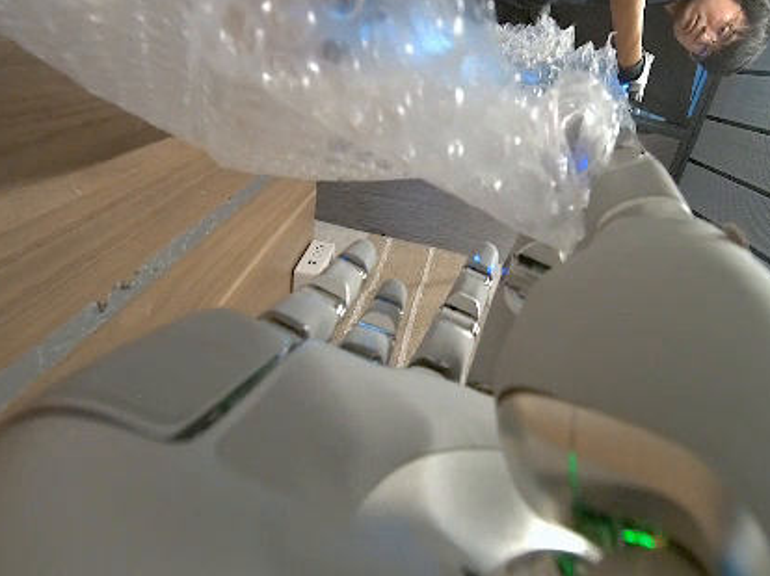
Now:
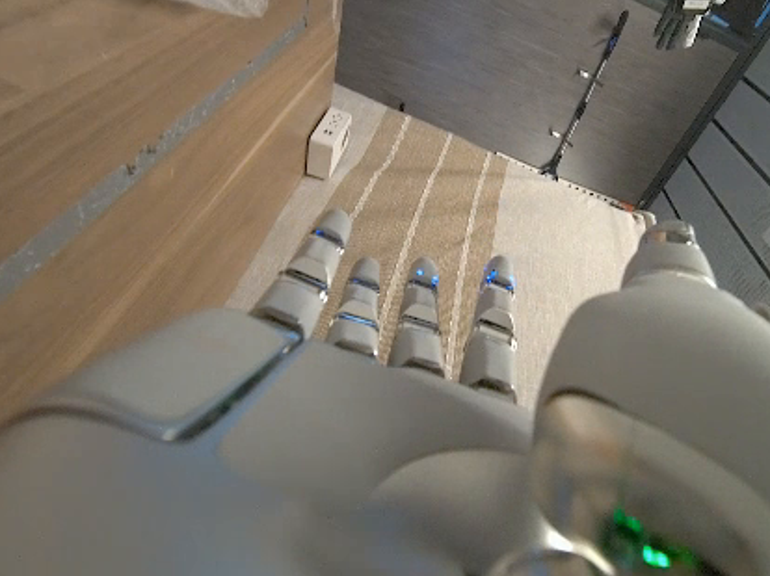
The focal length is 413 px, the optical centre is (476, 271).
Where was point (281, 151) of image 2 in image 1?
[266, 284]
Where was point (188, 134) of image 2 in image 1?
[166, 269]
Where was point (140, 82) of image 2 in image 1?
[115, 218]
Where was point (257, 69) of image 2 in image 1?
[237, 205]
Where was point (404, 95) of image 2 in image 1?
[383, 226]
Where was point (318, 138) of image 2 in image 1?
[303, 269]
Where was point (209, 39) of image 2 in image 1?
[188, 178]
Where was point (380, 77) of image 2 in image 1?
[358, 213]
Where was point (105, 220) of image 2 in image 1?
[68, 363]
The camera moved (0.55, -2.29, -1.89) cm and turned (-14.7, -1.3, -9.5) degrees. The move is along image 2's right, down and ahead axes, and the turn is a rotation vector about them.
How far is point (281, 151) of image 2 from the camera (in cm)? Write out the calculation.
Same point in image 1: (266, 284)
Lens distortion: small, but non-square pixels can throw off triangulation
Estimated depth ≈ 62.3 cm
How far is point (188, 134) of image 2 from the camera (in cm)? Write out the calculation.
Same point in image 1: (166, 269)
Lens distortion: small, but non-square pixels can throw off triangulation
Estimated depth ≈ 35.2 cm
